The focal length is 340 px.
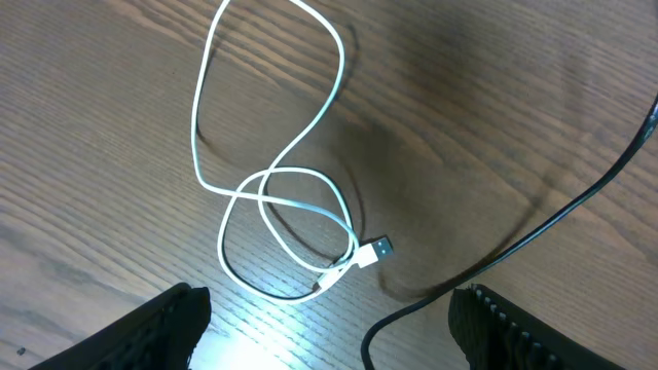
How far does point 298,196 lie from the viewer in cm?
24.7

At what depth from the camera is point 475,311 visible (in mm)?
88

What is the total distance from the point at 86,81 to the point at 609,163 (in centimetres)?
40.2

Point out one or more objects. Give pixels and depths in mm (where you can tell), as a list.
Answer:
- thin white cord (261, 190)
- silver-tipped plug (375, 248): 241 mm

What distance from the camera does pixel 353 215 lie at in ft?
0.80

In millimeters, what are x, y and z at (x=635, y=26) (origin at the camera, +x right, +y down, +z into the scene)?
(231, -121, 252)

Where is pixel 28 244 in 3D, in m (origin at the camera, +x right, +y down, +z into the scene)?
(-0.229, 0.044, 0.249)

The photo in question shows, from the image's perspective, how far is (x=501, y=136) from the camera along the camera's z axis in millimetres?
247

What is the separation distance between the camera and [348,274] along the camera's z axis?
0.24 meters

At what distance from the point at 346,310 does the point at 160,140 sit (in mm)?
188

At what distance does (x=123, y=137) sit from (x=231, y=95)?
8.9 cm

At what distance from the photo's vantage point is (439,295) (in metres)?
0.24

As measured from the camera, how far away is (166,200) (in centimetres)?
24.9

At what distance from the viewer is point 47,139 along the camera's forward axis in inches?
10.05

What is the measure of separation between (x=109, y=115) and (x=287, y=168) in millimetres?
145
